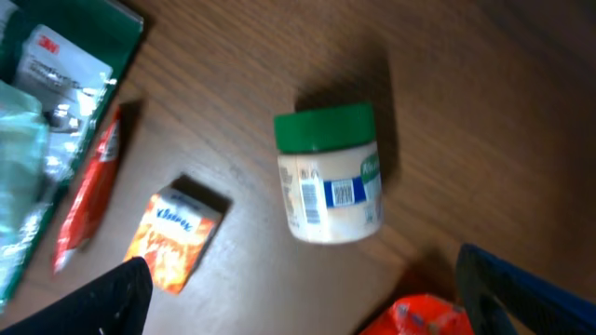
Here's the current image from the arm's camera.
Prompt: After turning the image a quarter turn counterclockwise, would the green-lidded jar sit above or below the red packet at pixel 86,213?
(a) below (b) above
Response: b

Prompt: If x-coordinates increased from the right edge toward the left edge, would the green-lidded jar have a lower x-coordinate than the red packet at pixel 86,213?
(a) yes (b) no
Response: a

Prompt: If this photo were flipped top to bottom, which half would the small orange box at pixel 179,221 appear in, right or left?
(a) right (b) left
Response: b

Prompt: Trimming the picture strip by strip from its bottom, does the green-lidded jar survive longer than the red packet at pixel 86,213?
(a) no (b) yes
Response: b

